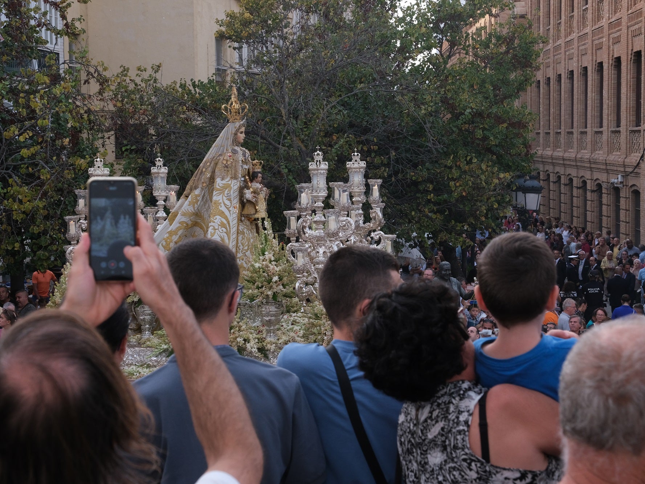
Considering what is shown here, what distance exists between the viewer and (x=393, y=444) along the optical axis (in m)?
2.67

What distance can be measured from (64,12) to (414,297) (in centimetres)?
1281

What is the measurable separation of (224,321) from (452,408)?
2.58 ft

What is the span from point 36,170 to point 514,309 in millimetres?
11431

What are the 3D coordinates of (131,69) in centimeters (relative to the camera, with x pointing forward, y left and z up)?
(2232, 524, 472)

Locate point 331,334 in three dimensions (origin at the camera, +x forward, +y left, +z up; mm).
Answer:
(6388, -74, -727)

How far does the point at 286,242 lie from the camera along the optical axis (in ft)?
49.9

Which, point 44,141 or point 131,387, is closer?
point 131,387

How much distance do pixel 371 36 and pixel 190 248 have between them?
15.5m

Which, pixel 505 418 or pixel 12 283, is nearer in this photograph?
pixel 505 418

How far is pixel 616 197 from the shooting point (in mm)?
26013

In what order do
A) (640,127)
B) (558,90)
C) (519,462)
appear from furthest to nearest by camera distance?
(558,90), (640,127), (519,462)

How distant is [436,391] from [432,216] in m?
13.9

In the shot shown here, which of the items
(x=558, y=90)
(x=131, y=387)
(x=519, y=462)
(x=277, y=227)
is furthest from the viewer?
(x=558, y=90)

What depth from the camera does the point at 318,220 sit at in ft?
22.9

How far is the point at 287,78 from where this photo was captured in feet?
51.7

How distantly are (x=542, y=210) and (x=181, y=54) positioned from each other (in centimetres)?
2009

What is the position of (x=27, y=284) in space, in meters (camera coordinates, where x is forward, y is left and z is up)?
(16.71, 6.08, -0.87)

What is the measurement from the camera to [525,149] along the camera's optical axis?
2075 cm

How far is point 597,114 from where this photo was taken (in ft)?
91.4

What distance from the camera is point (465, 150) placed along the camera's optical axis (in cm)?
1744

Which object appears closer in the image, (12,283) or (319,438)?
(319,438)

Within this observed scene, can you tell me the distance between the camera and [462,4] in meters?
25.8
